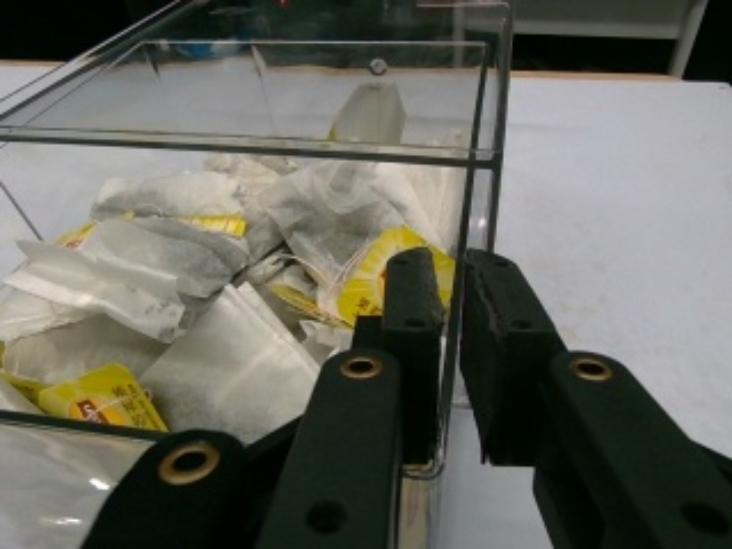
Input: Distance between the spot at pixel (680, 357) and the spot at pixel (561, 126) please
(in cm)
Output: 20
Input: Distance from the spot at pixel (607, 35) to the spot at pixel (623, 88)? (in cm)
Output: 156
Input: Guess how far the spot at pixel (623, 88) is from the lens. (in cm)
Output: 38
